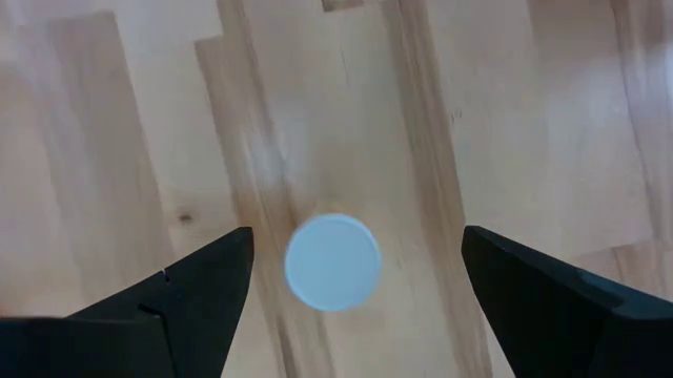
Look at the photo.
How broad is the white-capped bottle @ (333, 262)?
1.0in
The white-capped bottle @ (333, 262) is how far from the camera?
3.6in
